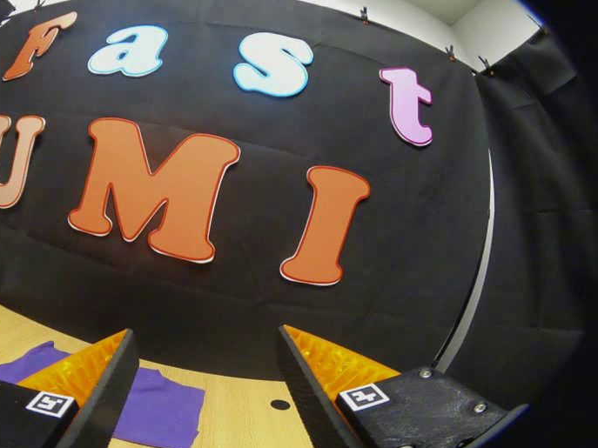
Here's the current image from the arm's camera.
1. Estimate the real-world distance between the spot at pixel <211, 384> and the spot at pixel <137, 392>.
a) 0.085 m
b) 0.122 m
a
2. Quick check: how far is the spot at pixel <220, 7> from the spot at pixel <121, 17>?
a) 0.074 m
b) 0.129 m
b
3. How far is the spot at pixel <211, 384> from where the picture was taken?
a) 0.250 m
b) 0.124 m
a
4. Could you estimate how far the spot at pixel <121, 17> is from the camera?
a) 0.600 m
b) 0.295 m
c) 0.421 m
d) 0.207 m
d
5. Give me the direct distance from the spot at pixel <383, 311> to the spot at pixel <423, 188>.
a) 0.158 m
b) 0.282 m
a
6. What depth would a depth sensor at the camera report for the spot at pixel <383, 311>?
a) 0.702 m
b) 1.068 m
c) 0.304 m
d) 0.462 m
c
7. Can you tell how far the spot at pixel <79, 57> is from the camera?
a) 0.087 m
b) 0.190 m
b
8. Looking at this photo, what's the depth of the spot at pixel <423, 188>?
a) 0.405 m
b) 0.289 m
b
